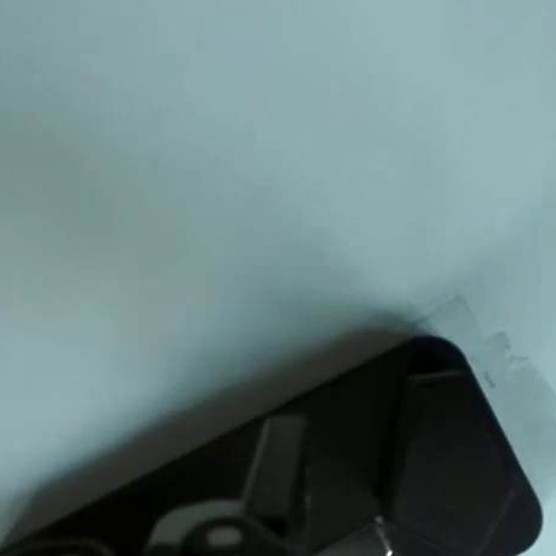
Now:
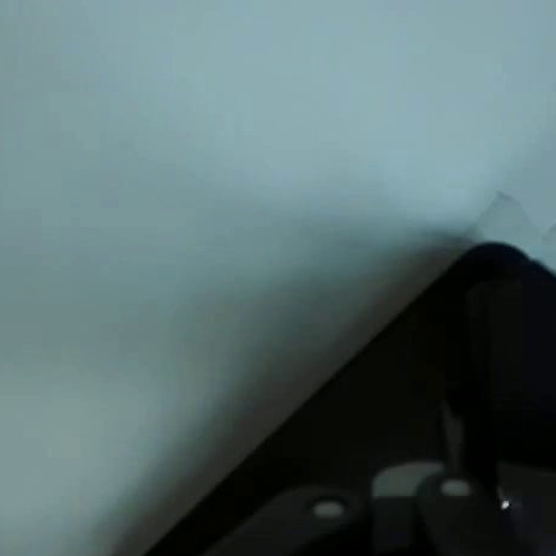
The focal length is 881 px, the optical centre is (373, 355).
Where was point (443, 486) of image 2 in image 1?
on the gripper
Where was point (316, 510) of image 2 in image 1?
on the gripper
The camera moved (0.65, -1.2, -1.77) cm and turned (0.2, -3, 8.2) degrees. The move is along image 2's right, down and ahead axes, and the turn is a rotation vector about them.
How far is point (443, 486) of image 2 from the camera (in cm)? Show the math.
In image 1: it moves with the camera, so can't triangulate
Depth ≈ 12.7 cm
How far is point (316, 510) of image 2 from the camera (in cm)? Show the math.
In image 1: it moves with the camera, so can't triangulate
Depth ≈ 11.9 cm
